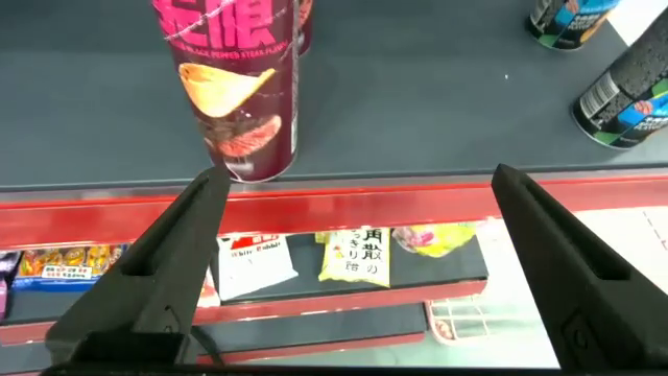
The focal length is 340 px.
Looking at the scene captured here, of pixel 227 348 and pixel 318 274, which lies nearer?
pixel 318 274

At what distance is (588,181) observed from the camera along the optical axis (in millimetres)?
298

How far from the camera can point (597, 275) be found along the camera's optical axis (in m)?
0.079

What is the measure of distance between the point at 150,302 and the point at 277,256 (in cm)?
57.0

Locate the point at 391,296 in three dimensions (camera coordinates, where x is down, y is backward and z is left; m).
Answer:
(0.206, -0.670, -0.113)

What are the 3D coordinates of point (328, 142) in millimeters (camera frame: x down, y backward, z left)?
(-38, -278, 4)

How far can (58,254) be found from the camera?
59.1 centimetres

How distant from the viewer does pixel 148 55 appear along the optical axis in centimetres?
32.2

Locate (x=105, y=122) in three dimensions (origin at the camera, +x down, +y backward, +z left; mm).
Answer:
(-54, -277, 184)

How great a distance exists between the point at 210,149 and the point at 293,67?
0.301 feet

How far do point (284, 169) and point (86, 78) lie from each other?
0.669 feet

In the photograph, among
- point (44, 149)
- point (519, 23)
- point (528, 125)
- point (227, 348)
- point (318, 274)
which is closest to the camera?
point (44, 149)

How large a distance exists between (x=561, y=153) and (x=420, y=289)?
43.8cm

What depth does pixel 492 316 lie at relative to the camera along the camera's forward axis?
112.6 cm

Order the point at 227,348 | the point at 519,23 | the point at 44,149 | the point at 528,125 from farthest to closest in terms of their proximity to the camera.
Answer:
the point at 227,348 > the point at 519,23 > the point at 528,125 > the point at 44,149

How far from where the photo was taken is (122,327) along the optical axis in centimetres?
6.4

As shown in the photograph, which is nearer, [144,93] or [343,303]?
[144,93]

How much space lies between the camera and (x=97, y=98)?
290 millimetres

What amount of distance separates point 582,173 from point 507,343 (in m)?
1.007

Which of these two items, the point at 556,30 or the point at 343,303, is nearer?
the point at 556,30

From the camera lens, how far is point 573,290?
0.079 meters

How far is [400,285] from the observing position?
0.659 m

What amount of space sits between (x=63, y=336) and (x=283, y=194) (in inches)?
7.79
